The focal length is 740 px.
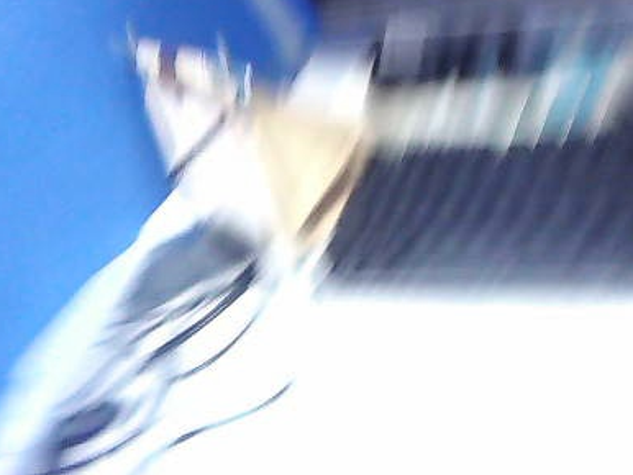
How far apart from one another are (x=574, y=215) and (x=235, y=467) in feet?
0.84

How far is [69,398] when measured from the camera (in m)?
0.60

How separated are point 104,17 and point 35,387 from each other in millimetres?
311

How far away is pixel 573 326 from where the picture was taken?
0.40 metres

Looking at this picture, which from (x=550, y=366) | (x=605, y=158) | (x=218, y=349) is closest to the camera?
(x=550, y=366)

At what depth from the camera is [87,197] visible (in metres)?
0.63

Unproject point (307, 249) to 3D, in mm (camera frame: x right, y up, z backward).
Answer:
(-7, -9, -576)

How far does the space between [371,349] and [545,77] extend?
0.25m

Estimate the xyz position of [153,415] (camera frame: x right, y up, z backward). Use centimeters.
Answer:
(-11.7, -12.8, -54.4)

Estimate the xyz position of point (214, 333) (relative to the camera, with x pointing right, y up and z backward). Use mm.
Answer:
(-78, -73, -572)

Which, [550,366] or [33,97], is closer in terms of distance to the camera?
[550,366]

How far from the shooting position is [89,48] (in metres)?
0.62

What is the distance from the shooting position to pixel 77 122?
62.3cm

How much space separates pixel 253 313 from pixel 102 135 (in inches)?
8.34

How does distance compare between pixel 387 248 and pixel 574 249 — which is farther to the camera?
pixel 387 248

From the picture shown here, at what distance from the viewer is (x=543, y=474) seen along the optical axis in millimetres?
352

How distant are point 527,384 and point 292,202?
0.28 metres

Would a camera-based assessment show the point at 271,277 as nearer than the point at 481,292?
No

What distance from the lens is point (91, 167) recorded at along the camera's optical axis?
63.4cm

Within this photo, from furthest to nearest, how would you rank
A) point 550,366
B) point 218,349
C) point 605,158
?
1. point 218,349
2. point 605,158
3. point 550,366

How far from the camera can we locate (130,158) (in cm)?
65.5

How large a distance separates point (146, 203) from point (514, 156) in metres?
0.33

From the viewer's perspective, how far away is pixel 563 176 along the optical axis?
1.543 ft
